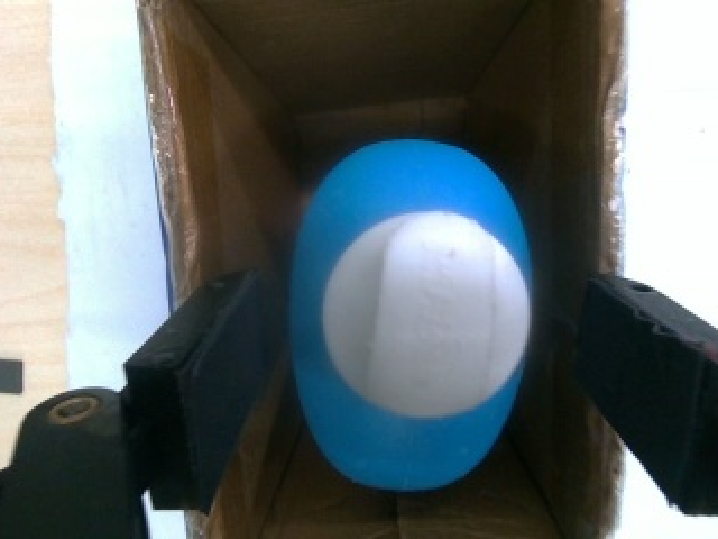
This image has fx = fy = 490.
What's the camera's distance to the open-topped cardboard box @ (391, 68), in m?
0.196 m

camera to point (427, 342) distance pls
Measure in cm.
7.8 cm

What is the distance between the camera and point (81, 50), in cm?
27.8 cm

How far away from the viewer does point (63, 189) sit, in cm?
28.7 cm

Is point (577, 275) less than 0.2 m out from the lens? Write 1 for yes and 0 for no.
1

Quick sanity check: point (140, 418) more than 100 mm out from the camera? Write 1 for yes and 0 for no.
0

